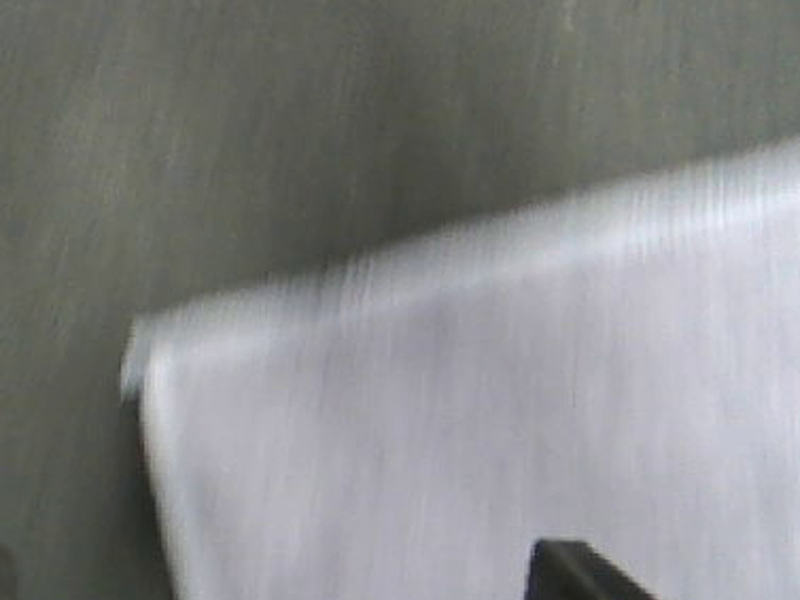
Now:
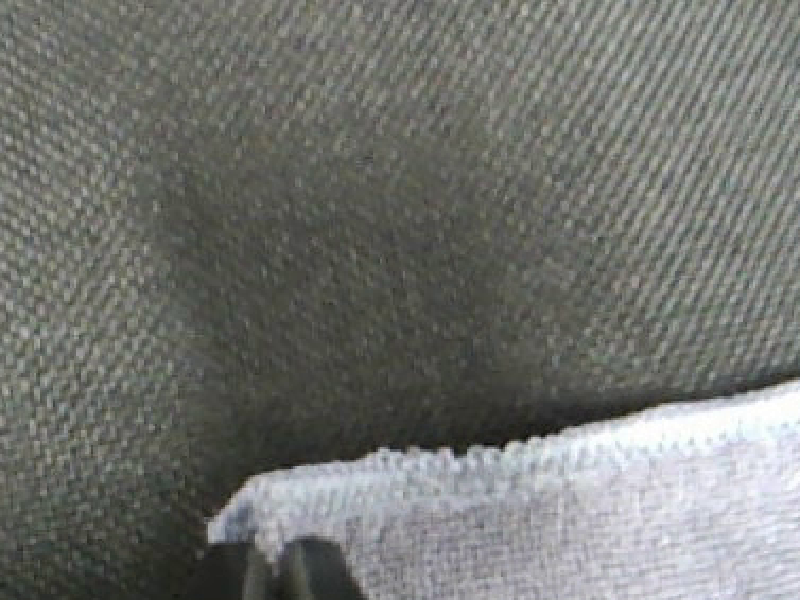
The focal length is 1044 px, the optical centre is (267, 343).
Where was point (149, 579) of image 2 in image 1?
[115, 411]
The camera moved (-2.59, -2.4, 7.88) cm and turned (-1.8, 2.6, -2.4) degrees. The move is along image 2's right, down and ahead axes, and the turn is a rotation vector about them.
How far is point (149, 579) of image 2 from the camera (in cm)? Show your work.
Same point in image 1: (115, 411)
Lens distortion: small
With the camera's turn undone = (115, 411) rotated by (1.8, -2.6, 2.4) degrees = (64, 371)
Shift in y = 371 - 579 = -208 px
Pixels from centre = 371 - 343 = 28 px
Depth = (focal length × move down - pixels from centre × move ahead) / shift = (1044 × (-2.4) - 28 × 7.88) / (-208) = (-2505.6 - 220.64) / (-208) = -2726.24 / (-208) = 13.1 cm
